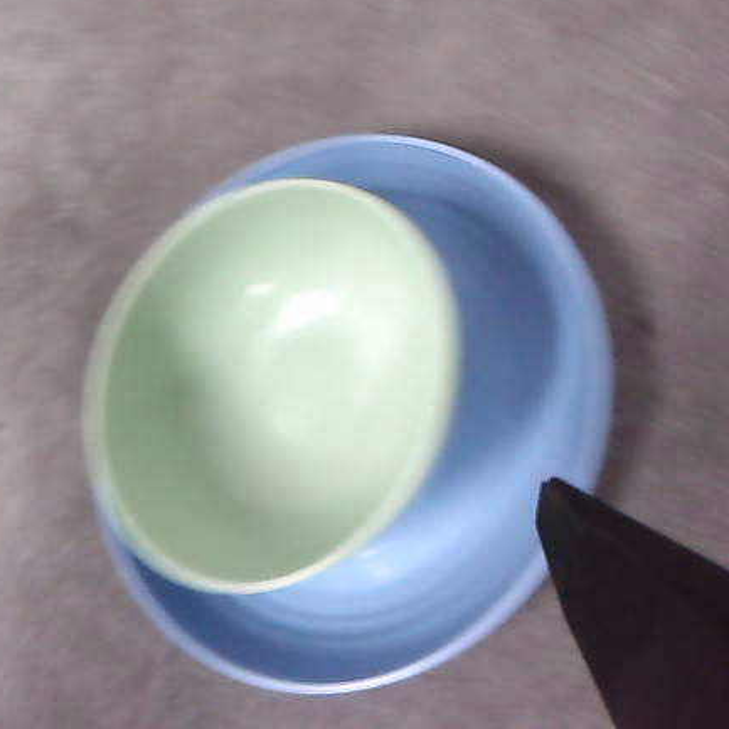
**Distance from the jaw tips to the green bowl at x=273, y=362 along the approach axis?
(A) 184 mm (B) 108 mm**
(A) 184 mm

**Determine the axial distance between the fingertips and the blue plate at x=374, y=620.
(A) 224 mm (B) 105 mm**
(B) 105 mm

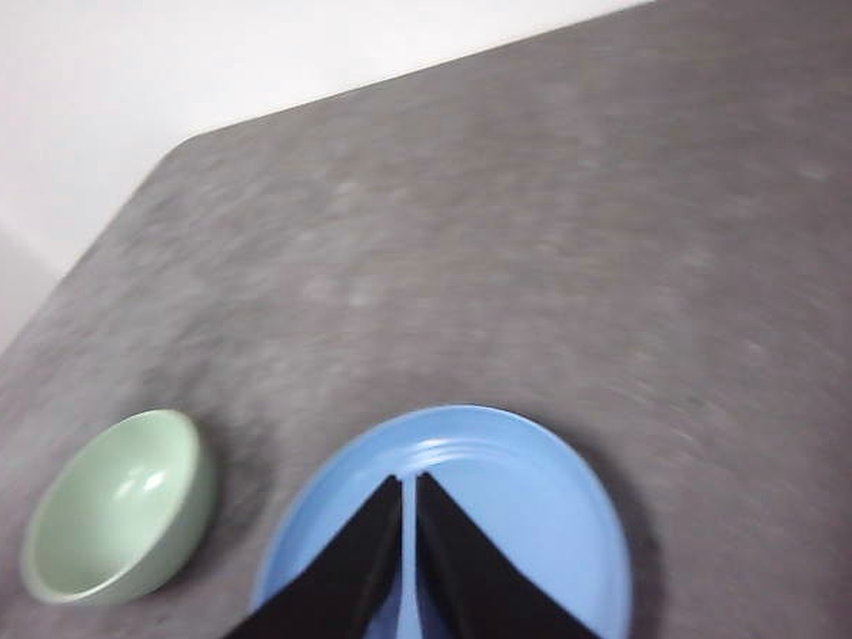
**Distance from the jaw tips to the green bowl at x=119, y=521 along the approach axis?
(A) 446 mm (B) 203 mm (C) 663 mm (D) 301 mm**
(D) 301 mm

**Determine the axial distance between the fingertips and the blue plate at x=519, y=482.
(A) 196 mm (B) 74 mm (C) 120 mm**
(A) 196 mm

